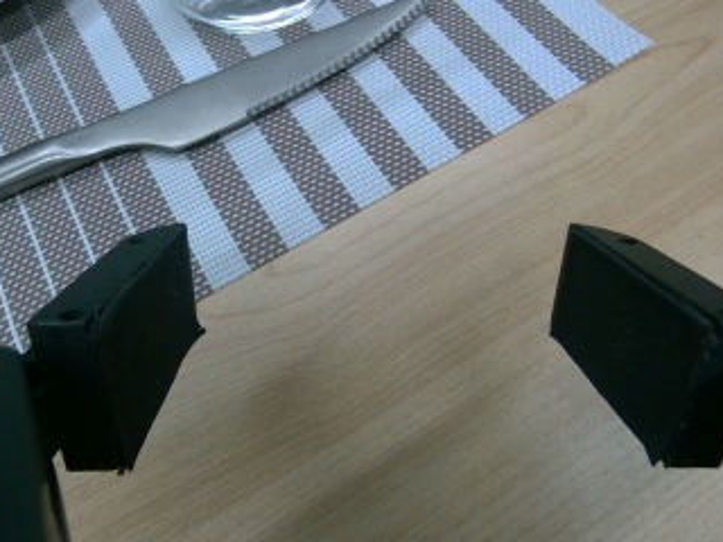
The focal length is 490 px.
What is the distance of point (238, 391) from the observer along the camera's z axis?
0.390ft

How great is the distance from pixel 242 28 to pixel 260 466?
135mm

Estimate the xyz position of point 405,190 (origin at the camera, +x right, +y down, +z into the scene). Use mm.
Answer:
(12, -23, 139)

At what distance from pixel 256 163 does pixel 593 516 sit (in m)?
0.12

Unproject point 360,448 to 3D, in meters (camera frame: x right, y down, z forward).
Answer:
(0.000, 0.041, 0.114)

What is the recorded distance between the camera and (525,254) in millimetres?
131

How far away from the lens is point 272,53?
152 millimetres

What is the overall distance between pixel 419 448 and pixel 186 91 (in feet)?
0.40

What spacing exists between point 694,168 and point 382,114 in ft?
0.29

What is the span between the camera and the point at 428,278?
129mm

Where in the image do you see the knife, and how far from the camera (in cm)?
(147, 120), 14.4 cm

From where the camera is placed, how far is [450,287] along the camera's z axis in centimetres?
12.8

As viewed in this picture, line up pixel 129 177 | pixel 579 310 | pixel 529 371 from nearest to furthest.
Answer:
pixel 579 310, pixel 529 371, pixel 129 177

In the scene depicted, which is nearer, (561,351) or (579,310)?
(579,310)

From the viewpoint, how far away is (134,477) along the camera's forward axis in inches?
4.42

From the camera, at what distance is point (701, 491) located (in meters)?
0.11

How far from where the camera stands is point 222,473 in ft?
0.37

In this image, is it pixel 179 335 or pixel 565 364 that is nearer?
pixel 179 335
